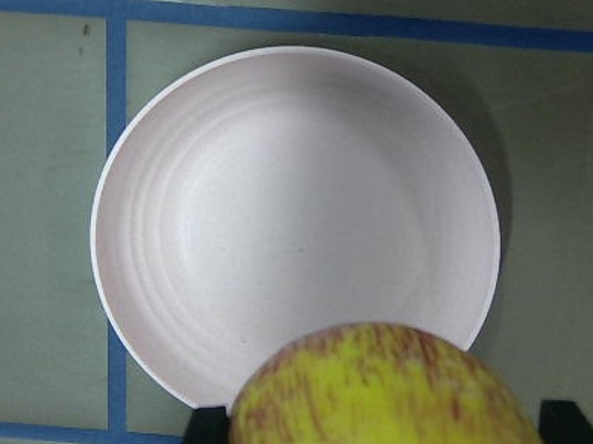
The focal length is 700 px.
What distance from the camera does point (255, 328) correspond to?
1.250 ft

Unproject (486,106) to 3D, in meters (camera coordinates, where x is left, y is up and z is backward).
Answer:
(-0.094, 0.057, -0.341)

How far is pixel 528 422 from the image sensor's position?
0.452ft

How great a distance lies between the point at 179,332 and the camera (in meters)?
0.379

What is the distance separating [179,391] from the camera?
37.0 cm

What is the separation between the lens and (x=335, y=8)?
1.091 feet

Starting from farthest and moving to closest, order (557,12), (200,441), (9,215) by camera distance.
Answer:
1. (9,215)
2. (557,12)
3. (200,441)

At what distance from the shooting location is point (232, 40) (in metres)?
0.341

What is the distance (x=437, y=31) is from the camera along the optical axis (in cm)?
33.2

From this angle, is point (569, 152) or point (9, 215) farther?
point (9, 215)

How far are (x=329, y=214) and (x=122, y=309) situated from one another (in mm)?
116

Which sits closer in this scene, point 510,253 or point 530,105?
point 530,105

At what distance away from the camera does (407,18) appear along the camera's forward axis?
33.1 centimetres

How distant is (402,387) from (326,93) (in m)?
0.226

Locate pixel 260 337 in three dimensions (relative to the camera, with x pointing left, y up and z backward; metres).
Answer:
(0.019, -0.062, -0.382)

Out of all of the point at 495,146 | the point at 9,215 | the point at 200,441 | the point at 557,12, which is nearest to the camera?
the point at 200,441

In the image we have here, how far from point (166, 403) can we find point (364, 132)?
0.191m

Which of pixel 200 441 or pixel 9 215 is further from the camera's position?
pixel 9 215

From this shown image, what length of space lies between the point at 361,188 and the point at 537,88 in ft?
0.327

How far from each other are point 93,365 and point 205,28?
0.197 metres

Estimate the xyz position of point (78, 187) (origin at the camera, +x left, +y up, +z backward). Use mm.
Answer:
(113, 18, -370)

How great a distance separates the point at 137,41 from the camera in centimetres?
34.5

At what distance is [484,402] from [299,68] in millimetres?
223
